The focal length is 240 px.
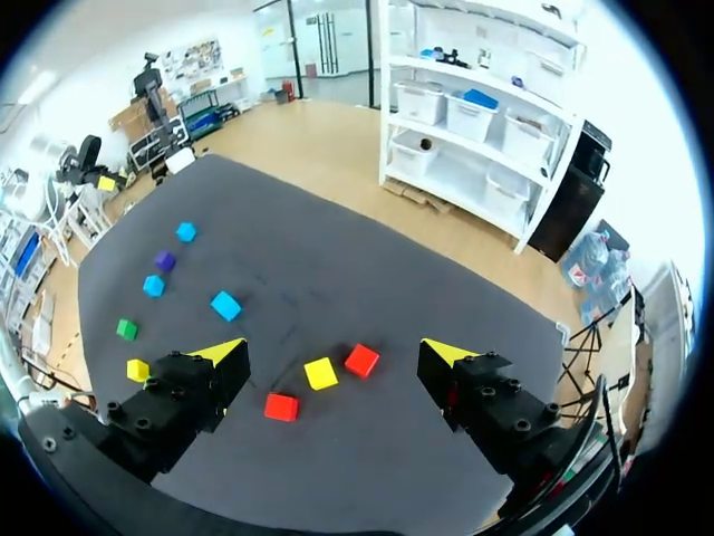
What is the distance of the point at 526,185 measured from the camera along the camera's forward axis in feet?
3.510

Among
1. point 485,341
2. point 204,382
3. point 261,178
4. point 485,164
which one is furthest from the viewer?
point 485,164

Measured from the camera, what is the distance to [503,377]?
60mm

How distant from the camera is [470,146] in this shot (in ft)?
3.439

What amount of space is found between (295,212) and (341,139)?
6.889 feet

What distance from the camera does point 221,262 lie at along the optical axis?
0.402 metres

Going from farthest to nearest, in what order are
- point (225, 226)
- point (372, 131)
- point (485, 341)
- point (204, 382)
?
point (372, 131)
point (225, 226)
point (485, 341)
point (204, 382)

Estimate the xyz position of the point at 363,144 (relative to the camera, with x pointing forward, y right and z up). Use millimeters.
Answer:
(2119, 207, 1134)

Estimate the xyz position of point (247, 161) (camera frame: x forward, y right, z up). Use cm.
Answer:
(206.8, -94.2, 98.2)

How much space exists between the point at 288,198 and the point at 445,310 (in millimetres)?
392

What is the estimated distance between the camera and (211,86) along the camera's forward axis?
7.823 ft

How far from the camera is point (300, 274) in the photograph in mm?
377

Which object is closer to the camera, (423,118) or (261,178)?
(261,178)

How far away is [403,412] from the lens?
0.239m

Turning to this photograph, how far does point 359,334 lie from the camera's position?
0.310m

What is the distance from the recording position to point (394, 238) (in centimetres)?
41.3

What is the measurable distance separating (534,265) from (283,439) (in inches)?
64.79

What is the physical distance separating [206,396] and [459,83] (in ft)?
5.820

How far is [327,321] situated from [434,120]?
1.311m

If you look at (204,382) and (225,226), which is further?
(225,226)

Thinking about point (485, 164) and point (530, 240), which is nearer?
point (530, 240)

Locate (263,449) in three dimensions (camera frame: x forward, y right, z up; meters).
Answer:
(0.213, -0.098, -0.238)

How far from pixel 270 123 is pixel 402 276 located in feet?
10.373
